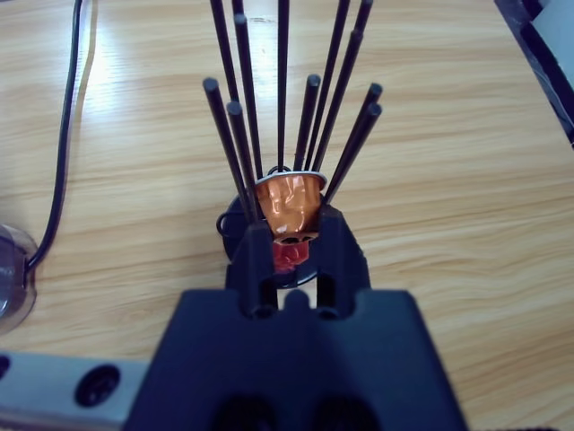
[request] how far is point (271, 107) from the orange capsule at pixel (289, 205) in real life
Answer in centimeters.
[reply] 23.0 centimeters
[request] how far is point (501, 136) from point (473, 286) in real life
Answer in centimeters.
[reply] 20.0 centimeters
[request] how far is point (559, 164) from point (54, 272) in real life
Answer in centimeters.
[reply] 56.7 centimeters
[request] how far is point (419, 89) from point (228, 216) in real life
Answer in centimeters.
[reply] 28.6 centimeters
[request] Depth reading at the orange capsule at pixel (289, 205)? Answer in centimeters.
[reply] 11.2 centimeters
